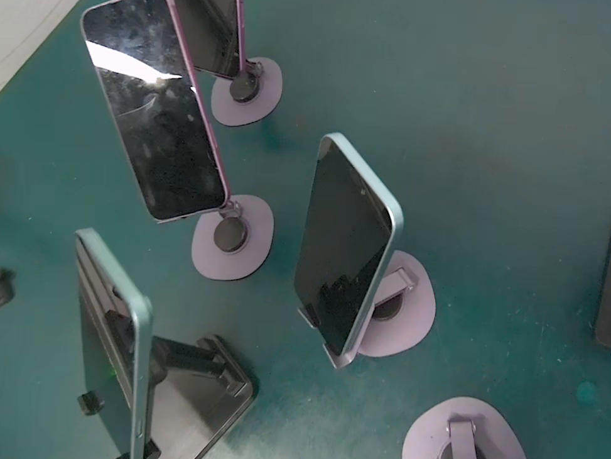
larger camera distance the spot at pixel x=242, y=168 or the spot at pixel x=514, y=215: The spot at pixel x=242, y=168.
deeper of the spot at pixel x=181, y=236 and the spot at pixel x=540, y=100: The spot at pixel x=181, y=236.
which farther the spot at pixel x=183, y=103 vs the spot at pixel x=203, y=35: The spot at pixel x=203, y=35.
